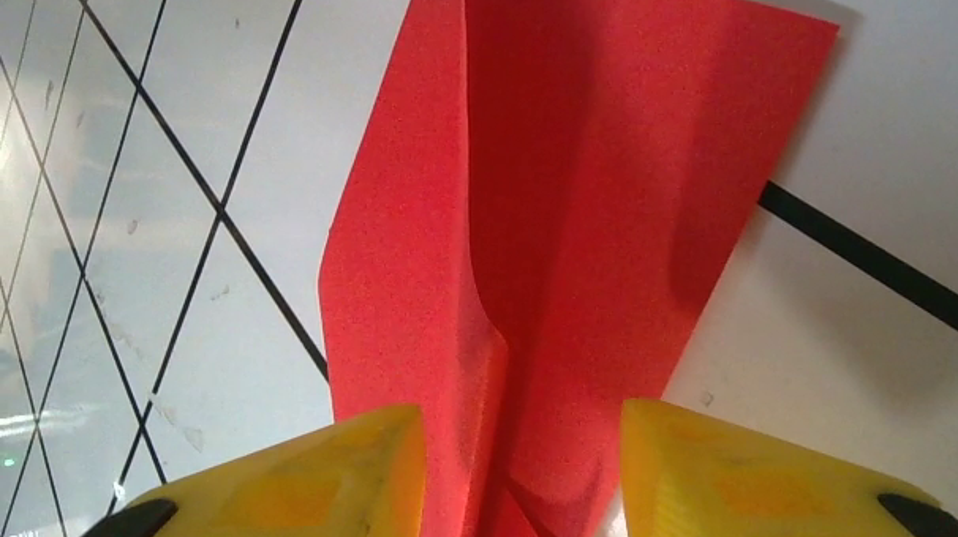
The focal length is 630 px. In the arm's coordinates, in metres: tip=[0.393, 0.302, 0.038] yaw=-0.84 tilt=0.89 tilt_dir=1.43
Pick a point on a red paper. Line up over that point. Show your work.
Red paper: at (577, 133)
Going straight down, the gripper lands at: (598, 414)
Gap right in the image ~ 0.000 m
Gap up in the image ~ 0.051 m
Image right, in the arm's axes = (cos(yaw), sin(yaw)) = (cos(-0.84), sin(-0.84)) = (0.667, -0.745)
Image up, in the arm's axes = (-sin(yaw), cos(yaw)) = (0.745, 0.667)
Move = gap right * image right + gap up * image up = 0.000 * (0.667, -0.745) + 0.051 * (0.745, 0.667) = (0.038, 0.034) m
Target = tip + move = (0.393, 0.302) + (0.038, 0.034) = (0.431, 0.336) m
Length of the move = sqrt(0.038**2 + 0.034**2) = 0.051 m
Lined up before moving (within 0.02 m)? 0.051 >= 0.02, so no
